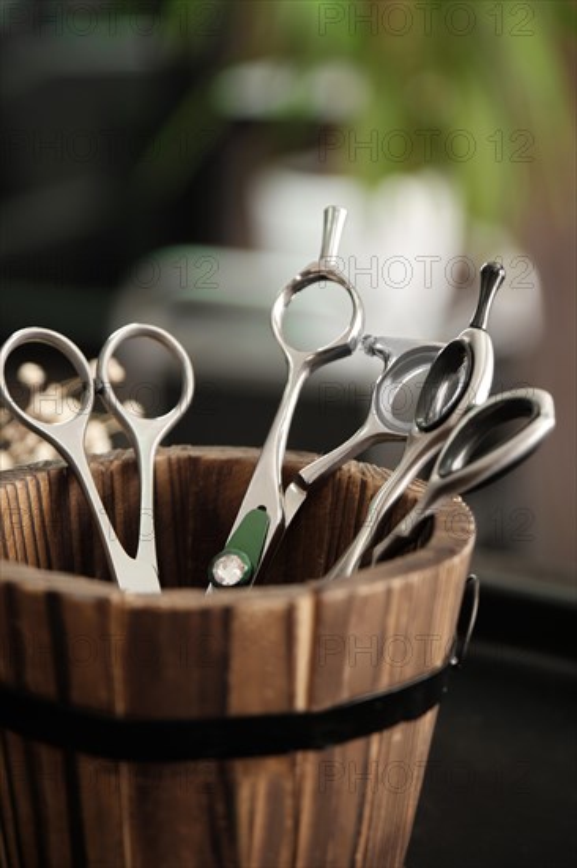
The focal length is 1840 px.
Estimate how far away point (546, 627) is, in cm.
64.8
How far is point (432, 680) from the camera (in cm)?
46.3
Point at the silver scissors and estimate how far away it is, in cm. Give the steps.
Location: (273, 450)
Endpoints: (232, 586), (346, 213)
Apparent size = √((346 - 232)² + (586 - 213)²) = 390 px
Real size ≈ 10.9 cm
Distance = focal length · real size / apparent size = 1840 · 10.9 / 390 = 51.4 cm
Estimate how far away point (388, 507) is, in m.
0.487
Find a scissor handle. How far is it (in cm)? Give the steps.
Location: (475, 458)
Endpoints: (372, 554), (547, 392)
Apparent size = √((547 - 372)² + (554 - 392)²) = 238 px
Real size ≈ 6.0 cm
Distance = focal length · real size / apparent size = 1840 · 6.0 / 238 = 46.4 cm
